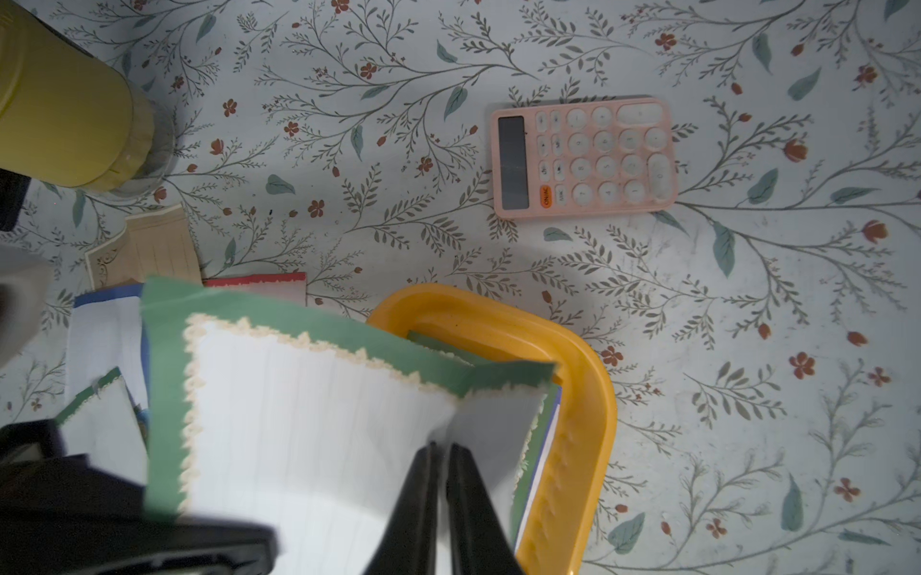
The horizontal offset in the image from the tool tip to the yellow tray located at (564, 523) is 7.1 centimetres to the right.
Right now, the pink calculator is 24.0 centimetres from the gripper tips.
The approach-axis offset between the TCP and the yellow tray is 5.4 centimetres.
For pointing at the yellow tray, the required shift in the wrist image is down.
